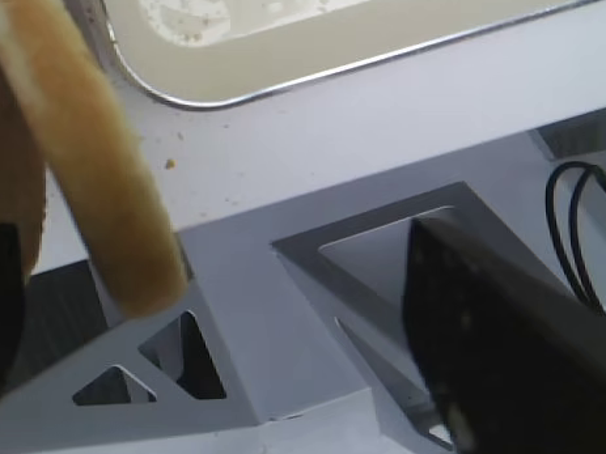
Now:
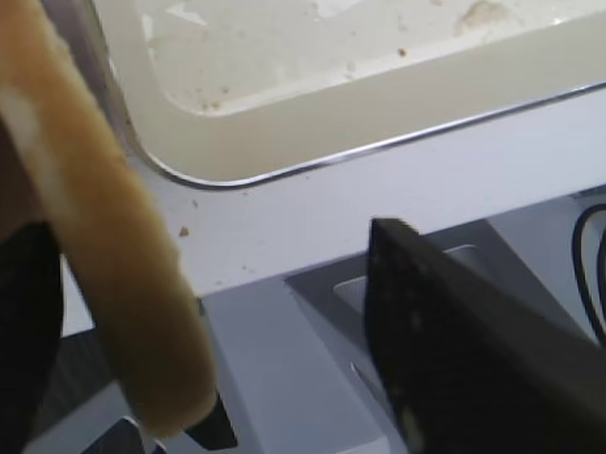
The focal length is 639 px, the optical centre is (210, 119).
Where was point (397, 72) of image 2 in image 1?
[367, 4]
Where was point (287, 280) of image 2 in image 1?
[273, 244]
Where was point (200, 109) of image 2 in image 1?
[183, 40]
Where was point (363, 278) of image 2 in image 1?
[346, 239]
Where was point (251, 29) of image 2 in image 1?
out of view
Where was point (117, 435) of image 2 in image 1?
[109, 380]
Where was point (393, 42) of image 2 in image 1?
out of view
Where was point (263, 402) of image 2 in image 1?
[251, 358]
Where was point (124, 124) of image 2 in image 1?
[110, 47]
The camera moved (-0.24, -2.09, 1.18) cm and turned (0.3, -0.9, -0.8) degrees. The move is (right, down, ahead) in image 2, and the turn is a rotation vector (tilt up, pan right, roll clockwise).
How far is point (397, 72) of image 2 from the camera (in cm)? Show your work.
Same point in image 1: (367, 4)
Lens distortion: small
Without the rotation = (367, 4) rotated by (-0.3, 0.9, 0.8) degrees = (379, 9)
Parallax in y = 9 - 72 = -63 px
Pixels from centre = 9 - 119 = -110 px
Depth = (focal length · move down - pixels from centre · move ahead) / parallax = (639 · (-2.09) - (-110) · 1.18) / (-63) = (-1335.51 - (-129.8)) / (-63) = -1205.71 / (-63) = 19.1 cm
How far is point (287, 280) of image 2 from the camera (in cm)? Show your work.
Same point in image 1: (273, 244)
Lens distortion: small
Without the rotation = (273, 244) rotated by (-0.3, 0.9, 0.8) degrees = (281, 249)
Parallax in y = 249 - 280 = -31 px
Pixels from centre = 249 - 119 = 130 px
Depth = (focal length · move down - pixels from centre · move ahead) / parallax = (639 · (-2.09) - 130 · 1.18) / (-31) = (-1335.51 - 153.4) / (-31) = -1488.91 / (-31) = 48.0 cm
